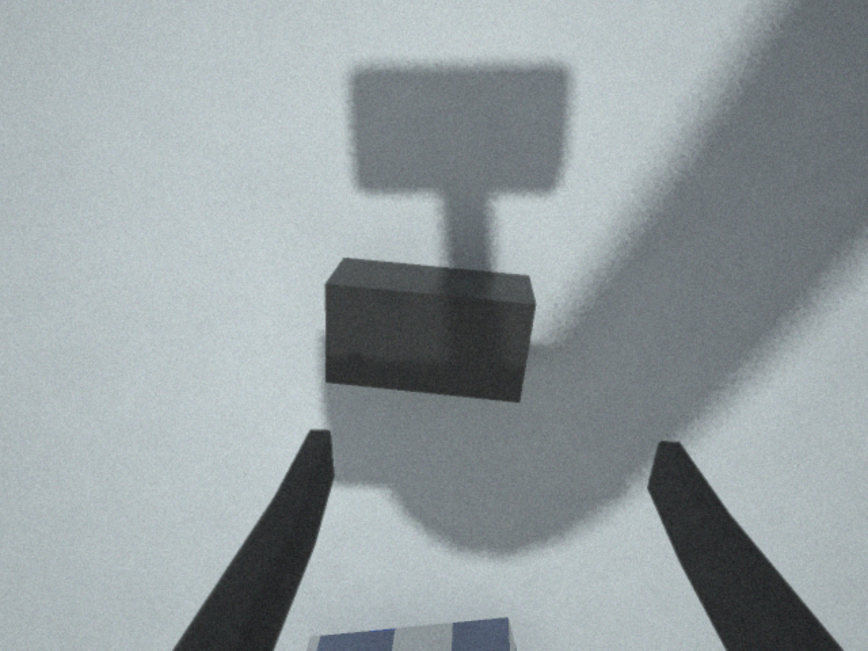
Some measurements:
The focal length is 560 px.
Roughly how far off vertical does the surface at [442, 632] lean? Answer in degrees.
0
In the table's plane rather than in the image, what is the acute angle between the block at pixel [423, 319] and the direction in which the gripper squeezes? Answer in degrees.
3
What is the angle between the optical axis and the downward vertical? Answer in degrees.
25
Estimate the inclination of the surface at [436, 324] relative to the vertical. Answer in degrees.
90
